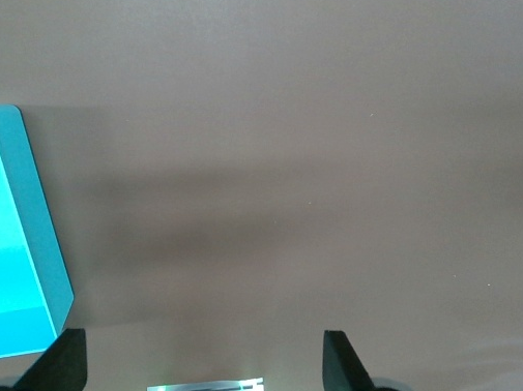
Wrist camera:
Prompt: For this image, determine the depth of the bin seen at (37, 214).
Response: Roughly 530 mm.

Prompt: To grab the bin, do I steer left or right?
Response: Left.

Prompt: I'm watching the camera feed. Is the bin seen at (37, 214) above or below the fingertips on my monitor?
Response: Above.

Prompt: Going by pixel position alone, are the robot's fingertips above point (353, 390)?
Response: Yes.

